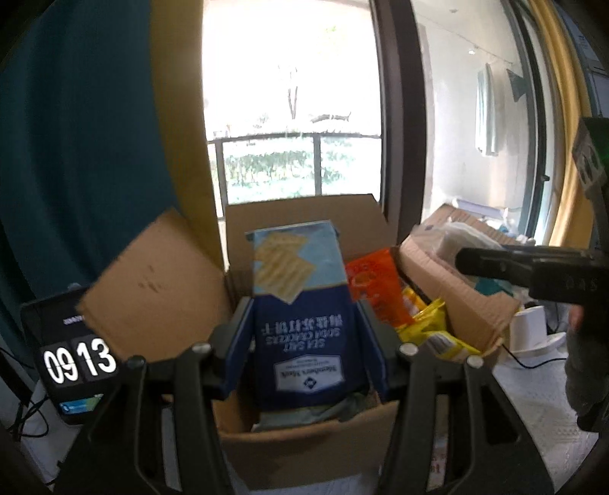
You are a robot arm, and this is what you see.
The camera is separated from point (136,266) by 5 in.
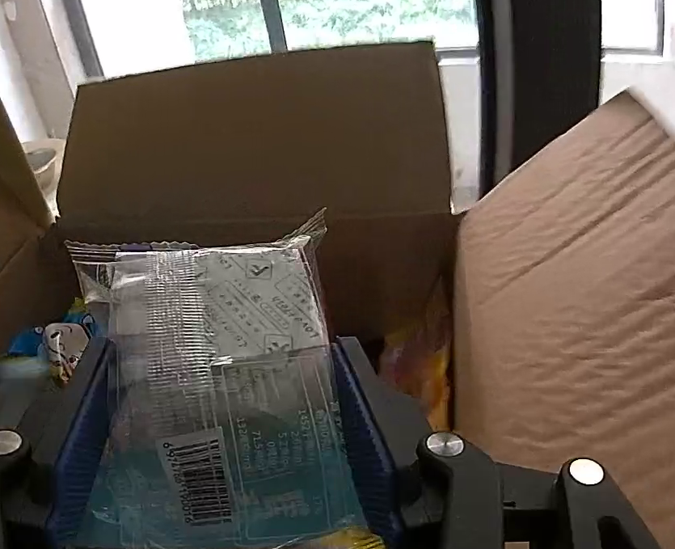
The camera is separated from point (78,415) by 3 in.
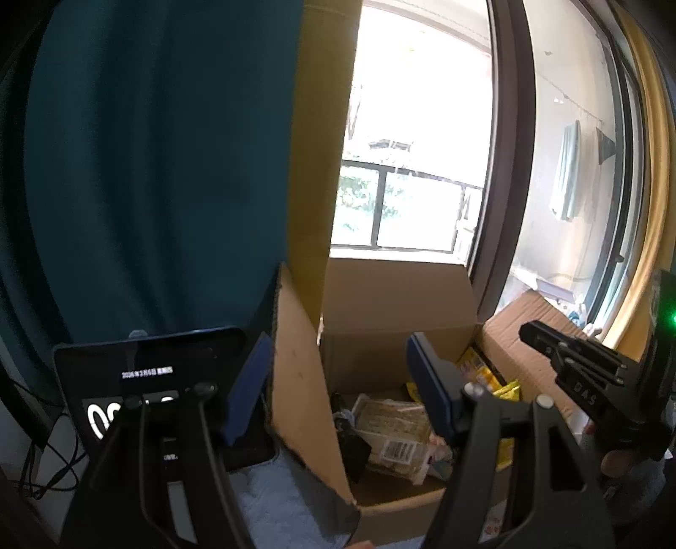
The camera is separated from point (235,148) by 7 in.
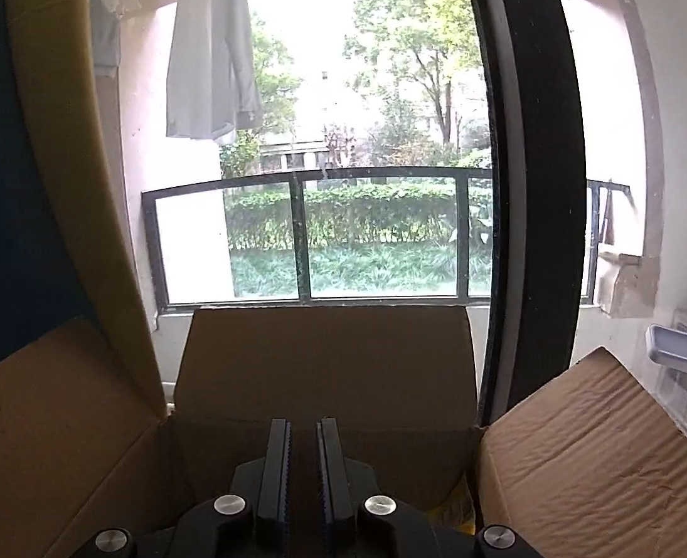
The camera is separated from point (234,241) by 70 in.
